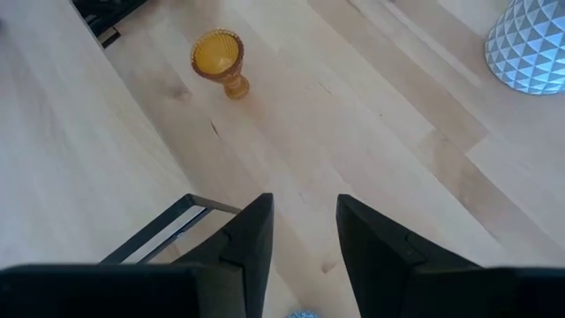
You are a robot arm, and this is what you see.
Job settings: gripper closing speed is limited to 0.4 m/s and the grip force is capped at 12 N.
1. How much reach is still needed along the approach axis to get level with the pot seen at column 531, row 49, in mm?
247
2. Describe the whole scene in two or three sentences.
The view looks down on a light wood surface, with the dark jaws of a gripper at the bottom edge. A small amber goblet-shaped object stands toward the upper left, and a container with a blue and white triangle pattern is cut off at the upper right. Parts of dark-edged objects show at the left, and a bit of something blue peeks in at the bottom.
3. If the gripper were to line up with the amber holder seen at column 217, row 58, would it shift left or right?
left
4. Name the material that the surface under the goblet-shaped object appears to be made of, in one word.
Wood
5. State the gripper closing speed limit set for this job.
The gripper closing speed is limited to 0.4 m/s.
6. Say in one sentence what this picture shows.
A robot gripper's dark jaws are held over a pale wooden surface with a small amber goblet-shaped object and a blue patterned container on it.
